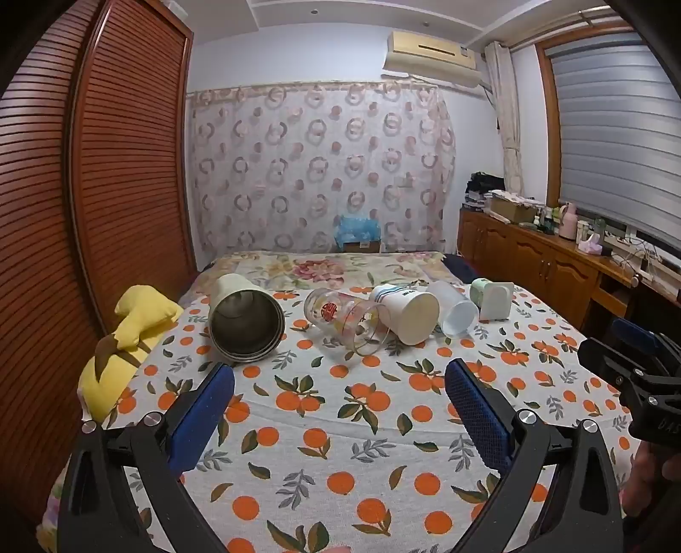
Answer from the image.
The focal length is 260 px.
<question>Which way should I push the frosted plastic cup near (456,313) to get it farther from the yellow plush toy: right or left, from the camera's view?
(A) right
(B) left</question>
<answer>(A) right</answer>
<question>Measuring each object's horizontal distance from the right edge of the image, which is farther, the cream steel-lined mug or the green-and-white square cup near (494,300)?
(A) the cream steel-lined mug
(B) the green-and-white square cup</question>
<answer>(A) the cream steel-lined mug</answer>
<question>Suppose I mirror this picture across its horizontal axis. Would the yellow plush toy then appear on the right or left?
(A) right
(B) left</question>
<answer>(B) left</answer>
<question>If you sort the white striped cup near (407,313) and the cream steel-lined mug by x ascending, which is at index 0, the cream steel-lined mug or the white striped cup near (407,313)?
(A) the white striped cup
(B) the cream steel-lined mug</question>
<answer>(B) the cream steel-lined mug</answer>
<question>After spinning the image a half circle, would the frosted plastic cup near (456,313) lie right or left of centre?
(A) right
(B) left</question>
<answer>(B) left</answer>
